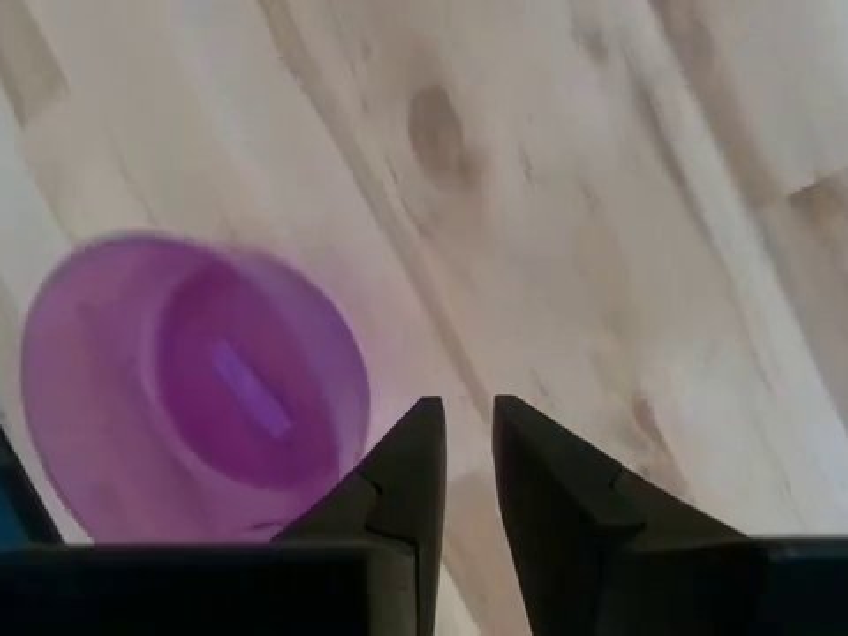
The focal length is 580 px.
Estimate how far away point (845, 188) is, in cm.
14.3
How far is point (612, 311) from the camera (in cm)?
16.8
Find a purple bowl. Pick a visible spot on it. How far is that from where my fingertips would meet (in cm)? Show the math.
Where the fingertips would meet: at (476, 418), depth ≈ 10.9 cm
Purple bowl: at (195, 391), depth ≈ 22.3 cm
Forward = object depth - fingertip depth = 22.3 - 10.9 = 11.4 cm
Right of the fingertips ≈ -9.8 cm
Down from the fingertips ≈ 0.9 cm
Straight-line distance = √(forward² + right² + down²) = √(11.4² + (-9.8)² + 0.9²) = 15.1 cm
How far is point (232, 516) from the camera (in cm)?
22.8
